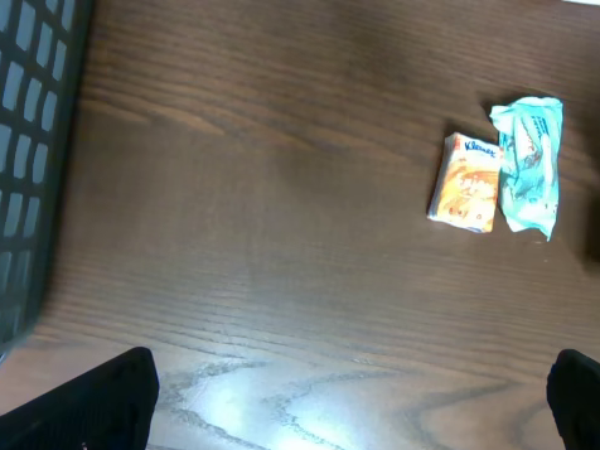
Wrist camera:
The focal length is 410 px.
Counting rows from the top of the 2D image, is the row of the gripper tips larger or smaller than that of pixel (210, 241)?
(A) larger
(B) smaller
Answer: (A)
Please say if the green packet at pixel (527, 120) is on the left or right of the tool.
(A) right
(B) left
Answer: (A)
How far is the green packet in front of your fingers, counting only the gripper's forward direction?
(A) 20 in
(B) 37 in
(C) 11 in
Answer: (C)
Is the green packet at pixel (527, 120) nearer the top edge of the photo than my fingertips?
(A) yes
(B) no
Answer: (A)
